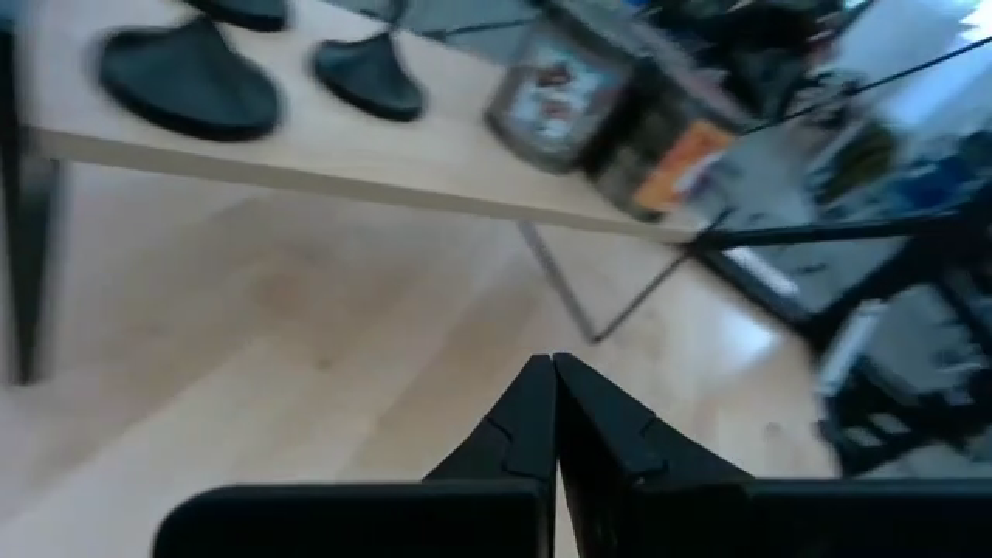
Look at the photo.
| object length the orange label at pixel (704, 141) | 64 millimetres. |
